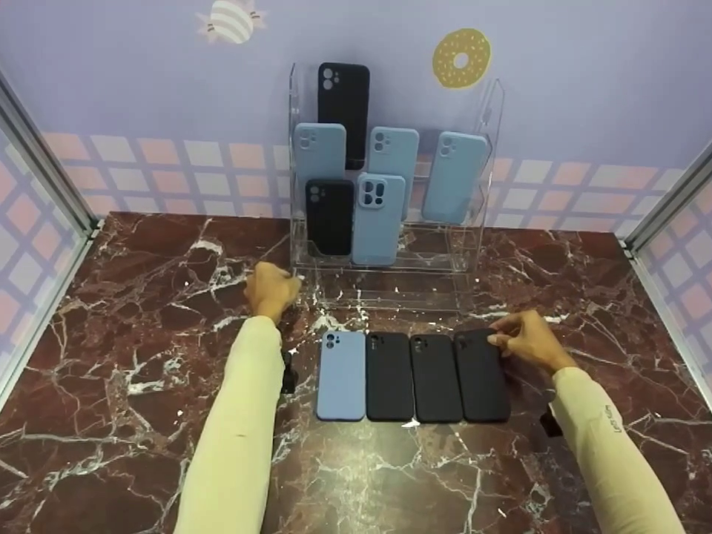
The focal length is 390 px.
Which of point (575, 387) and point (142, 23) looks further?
point (142, 23)

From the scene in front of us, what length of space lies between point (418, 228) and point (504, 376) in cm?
35.7

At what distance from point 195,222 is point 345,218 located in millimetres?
372

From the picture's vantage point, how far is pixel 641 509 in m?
0.38

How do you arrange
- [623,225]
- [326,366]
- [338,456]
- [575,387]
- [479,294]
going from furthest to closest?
[623,225] > [479,294] > [326,366] > [338,456] > [575,387]

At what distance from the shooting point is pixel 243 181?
2.530 feet

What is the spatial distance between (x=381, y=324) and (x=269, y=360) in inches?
10.98

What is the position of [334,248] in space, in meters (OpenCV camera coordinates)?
(-0.037, -0.032, 0.664)

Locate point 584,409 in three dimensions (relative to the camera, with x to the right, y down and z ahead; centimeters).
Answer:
(28.2, 17.6, 46.7)

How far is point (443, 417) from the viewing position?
23.47 inches

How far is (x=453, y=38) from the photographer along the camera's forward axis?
57.1 centimetres

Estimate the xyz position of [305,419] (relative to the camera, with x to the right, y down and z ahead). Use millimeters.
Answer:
(-75, 230, 585)

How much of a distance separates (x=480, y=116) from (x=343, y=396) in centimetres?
51.1

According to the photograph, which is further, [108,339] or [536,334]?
[108,339]

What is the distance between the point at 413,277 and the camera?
0.77m

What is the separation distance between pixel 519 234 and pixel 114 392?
2.686 ft

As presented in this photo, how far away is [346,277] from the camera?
0.75 metres

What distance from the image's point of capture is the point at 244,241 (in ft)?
2.63

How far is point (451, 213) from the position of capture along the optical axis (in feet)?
2.10

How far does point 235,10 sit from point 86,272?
51.9cm

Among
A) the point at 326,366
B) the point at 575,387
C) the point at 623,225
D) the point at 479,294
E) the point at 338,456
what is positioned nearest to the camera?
the point at 575,387

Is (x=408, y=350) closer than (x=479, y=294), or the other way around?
(x=408, y=350)

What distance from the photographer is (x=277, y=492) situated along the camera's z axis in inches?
20.67
